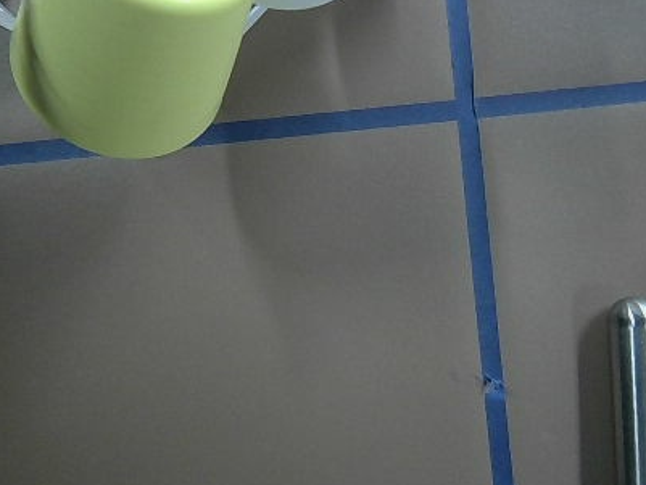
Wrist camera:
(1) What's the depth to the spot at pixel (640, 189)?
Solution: 35.6 cm
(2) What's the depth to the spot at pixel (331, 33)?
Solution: 35.2 cm
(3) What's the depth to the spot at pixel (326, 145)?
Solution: 35.4 cm
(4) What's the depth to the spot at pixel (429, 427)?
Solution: 36.0 cm
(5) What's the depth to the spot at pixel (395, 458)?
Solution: 36.1 cm
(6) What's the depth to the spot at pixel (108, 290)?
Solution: 35.7 cm
